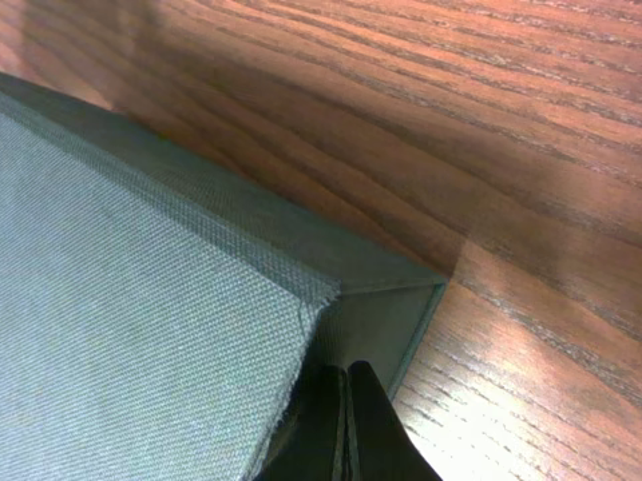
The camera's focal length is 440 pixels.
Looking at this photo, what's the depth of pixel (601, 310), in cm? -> 12.1
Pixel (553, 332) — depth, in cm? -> 12.7
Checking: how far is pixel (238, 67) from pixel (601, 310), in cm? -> 16.8
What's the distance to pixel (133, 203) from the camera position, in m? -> 0.095
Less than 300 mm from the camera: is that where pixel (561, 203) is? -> yep
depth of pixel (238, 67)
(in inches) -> 7.6
